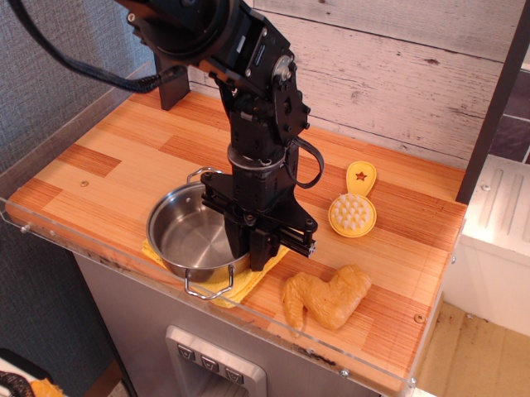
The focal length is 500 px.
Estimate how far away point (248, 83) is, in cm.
26.5
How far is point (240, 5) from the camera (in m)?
0.22
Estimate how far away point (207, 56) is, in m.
0.24
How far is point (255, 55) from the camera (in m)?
0.26
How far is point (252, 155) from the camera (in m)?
0.33
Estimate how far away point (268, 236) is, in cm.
36.7
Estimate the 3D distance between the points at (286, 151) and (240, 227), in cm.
7.6
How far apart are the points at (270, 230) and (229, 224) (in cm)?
3.6
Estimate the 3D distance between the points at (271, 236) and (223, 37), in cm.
18.1
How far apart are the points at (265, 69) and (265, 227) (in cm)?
13.4
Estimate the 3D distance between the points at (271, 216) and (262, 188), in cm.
2.5
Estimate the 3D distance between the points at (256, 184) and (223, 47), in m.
0.12
